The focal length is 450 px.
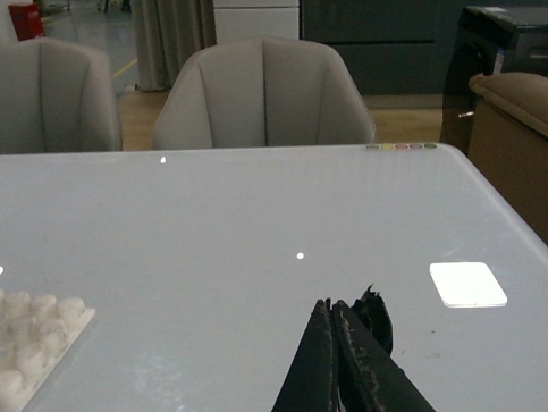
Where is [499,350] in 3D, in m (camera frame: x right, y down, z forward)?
(0.223, 0.143, 0.443)

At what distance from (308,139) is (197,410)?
766 millimetres

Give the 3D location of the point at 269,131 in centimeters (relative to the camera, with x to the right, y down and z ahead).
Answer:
(-1.1, -17.7, 107.0)

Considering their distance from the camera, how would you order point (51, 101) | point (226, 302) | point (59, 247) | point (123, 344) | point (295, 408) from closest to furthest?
1. point (295, 408)
2. point (123, 344)
3. point (226, 302)
4. point (59, 247)
5. point (51, 101)

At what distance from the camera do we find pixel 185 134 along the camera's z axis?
96.9 centimetres

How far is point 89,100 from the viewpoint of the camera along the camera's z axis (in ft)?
3.30

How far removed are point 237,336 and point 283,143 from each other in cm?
67.6

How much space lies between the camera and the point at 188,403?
1.299ft

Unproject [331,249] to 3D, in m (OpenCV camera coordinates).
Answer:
(0.076, 0.057, 0.598)

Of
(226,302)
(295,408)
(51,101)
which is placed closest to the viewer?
(295,408)

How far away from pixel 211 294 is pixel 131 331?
9.8 cm

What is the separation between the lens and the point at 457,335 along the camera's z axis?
1.509ft

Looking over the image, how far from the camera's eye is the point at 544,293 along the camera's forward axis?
51.0cm

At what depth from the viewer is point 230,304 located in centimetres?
50.8

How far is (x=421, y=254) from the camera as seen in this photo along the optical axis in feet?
1.90

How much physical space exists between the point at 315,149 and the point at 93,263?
1.540ft

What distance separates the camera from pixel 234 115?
1039 mm

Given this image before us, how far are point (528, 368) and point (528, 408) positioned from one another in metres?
0.04

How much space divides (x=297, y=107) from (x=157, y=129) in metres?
0.32

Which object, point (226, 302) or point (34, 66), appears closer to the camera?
point (226, 302)

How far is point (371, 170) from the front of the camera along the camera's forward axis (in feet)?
2.60

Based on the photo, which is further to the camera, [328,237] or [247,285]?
[328,237]

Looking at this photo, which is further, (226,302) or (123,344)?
(226,302)
